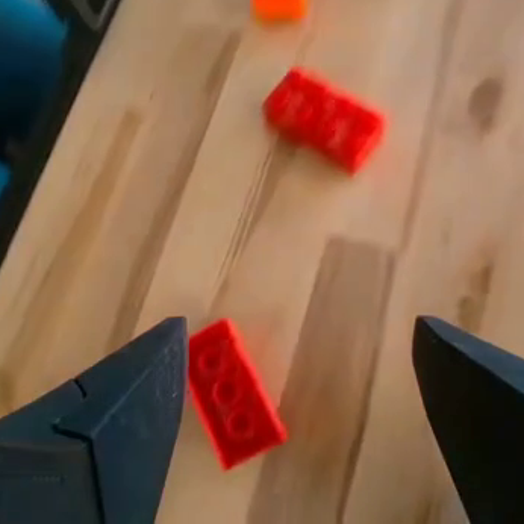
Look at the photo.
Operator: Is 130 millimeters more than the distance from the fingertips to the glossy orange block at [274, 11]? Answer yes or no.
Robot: no
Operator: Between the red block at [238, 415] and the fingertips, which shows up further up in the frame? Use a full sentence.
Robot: In the frame, the fingertips appear further up.
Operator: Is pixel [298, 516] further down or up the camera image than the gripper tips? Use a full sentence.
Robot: Pixel [298, 516] is further down in the camera image.
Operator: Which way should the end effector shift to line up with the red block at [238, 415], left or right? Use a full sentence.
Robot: Relative to the gripper, the red block at [238, 415] is on the left.
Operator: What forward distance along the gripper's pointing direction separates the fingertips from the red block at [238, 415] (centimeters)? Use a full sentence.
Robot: Along the tool axis, the red block at [238, 415] sits beyond the tool tip by 9.1 centimeters.
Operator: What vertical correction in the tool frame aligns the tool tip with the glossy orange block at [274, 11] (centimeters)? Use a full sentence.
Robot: For the arm to point straight at the glossy orange block at [274, 11], its up/down shift in the end effector's frame is 9.0 centimeters up.
